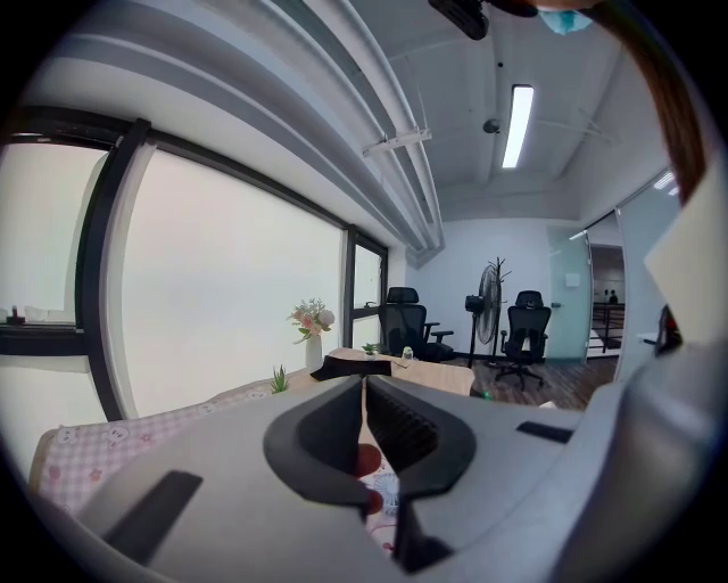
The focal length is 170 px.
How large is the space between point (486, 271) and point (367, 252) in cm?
136.1

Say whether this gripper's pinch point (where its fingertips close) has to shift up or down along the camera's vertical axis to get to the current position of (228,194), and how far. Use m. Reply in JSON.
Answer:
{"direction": "up", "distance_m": 0.592}

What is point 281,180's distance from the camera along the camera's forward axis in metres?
0.913

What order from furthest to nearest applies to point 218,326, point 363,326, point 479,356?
point 479,356, point 363,326, point 218,326

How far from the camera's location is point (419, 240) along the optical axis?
2.733 meters

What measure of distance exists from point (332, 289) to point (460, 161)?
119.96 inches

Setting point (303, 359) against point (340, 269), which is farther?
point (340, 269)

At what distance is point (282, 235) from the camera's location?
1.077m

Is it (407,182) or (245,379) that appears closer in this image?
(245,379)

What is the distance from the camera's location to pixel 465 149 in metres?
2.019

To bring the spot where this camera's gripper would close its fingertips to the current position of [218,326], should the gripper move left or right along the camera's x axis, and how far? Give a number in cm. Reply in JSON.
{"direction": "left", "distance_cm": 77.1}

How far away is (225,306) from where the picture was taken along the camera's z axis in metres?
0.769

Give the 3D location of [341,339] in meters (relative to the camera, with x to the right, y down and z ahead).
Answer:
(-0.223, 0.479, 1.657)

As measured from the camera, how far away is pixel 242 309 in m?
0.855

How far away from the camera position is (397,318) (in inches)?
67.54

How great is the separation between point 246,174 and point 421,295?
3.060 metres

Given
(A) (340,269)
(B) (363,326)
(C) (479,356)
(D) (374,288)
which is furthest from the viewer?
(C) (479,356)

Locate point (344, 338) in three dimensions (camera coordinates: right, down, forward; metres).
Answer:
(-0.199, 0.463, 1.645)

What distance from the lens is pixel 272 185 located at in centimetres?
89.6

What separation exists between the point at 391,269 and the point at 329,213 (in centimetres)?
131.4

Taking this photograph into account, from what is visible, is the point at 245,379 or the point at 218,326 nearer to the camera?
the point at 218,326

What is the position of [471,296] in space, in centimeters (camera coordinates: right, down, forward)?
(111.0, 5.1, 160.9)

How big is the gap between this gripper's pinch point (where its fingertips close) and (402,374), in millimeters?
725

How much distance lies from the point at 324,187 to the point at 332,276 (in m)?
0.776

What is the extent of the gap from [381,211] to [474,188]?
2569 mm

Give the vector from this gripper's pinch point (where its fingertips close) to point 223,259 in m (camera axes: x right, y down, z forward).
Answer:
(-0.751, -0.226, 0.639)

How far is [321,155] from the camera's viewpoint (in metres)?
0.885
